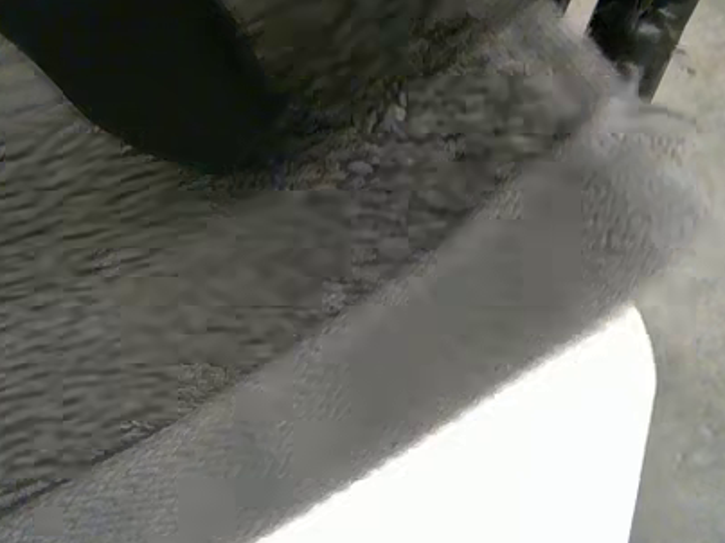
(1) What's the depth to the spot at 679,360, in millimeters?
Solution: ~619 millimeters
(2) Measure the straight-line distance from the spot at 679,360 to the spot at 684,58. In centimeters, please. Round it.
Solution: ~26 centimeters
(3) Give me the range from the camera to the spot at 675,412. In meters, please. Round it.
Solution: ~0.64 meters
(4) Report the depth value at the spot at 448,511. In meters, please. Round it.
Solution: ~0.30 meters
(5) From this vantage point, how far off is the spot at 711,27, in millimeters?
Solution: ~505 millimeters
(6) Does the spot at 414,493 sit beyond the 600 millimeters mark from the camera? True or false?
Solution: false
